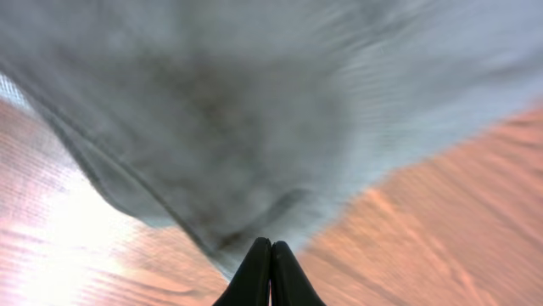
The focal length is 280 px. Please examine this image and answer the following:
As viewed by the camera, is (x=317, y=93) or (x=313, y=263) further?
(x=313, y=263)

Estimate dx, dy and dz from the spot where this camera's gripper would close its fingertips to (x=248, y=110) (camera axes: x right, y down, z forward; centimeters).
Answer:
(-1.3, -5.8, 5.6)

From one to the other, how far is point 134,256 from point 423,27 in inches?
9.31

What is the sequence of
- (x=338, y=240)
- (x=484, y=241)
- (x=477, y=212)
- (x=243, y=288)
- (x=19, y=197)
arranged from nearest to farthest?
1. (x=243, y=288)
2. (x=19, y=197)
3. (x=338, y=240)
4. (x=477, y=212)
5. (x=484, y=241)

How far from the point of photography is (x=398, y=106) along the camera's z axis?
0.177 m

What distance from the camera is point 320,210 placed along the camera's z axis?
0.206 metres

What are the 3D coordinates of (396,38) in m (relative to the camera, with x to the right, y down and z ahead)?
(0.071, -0.066, 0.157)

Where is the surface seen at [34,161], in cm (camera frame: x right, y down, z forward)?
(-12.8, 0.4, 14.6)

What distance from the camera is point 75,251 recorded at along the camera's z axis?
17.9 centimetres

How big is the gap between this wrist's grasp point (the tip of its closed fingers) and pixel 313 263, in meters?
0.159

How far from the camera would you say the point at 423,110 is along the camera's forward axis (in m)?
0.182

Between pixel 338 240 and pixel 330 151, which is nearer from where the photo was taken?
pixel 330 151

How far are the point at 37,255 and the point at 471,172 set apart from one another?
0.325 m

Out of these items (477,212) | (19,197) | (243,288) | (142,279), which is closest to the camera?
(243,288)

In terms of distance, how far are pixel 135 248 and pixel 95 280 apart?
0.134 feet

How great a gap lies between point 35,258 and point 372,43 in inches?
9.70

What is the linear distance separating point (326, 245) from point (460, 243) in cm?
15.2

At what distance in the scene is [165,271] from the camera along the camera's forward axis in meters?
0.205

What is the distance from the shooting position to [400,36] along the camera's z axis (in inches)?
6.20

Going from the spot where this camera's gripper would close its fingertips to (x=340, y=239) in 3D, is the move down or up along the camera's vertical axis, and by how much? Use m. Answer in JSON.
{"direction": "down", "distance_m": 0.038}

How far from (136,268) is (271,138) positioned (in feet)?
0.451

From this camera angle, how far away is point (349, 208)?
0.216 metres

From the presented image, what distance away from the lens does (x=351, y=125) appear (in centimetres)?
17.6

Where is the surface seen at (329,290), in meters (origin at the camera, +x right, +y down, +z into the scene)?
(0.055, 0.131, 0.263)

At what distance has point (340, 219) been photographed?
0.721 feet

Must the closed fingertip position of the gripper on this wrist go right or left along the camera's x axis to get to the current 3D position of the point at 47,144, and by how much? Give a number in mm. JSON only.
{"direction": "left", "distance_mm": 118}

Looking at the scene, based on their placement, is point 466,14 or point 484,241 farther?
point 484,241
